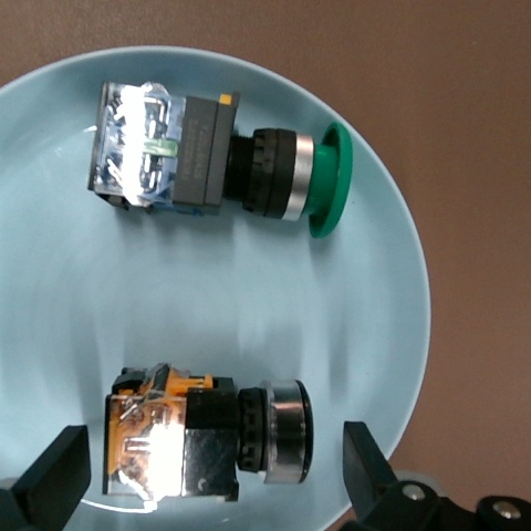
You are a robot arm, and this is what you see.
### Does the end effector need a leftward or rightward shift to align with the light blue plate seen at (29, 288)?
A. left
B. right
A

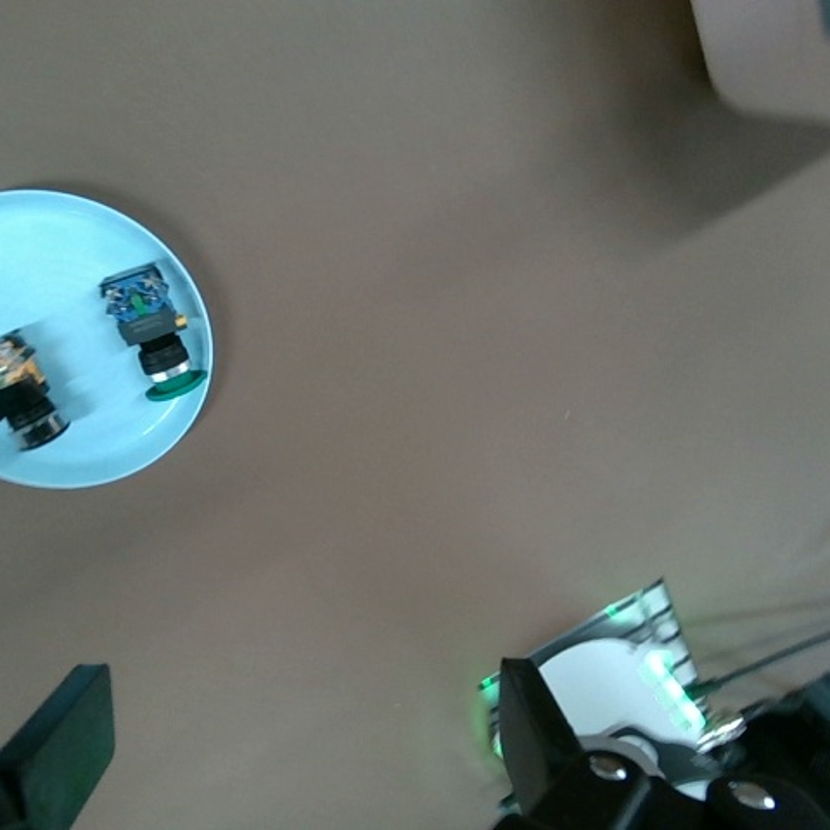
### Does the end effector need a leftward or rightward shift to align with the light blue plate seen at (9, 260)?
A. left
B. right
A

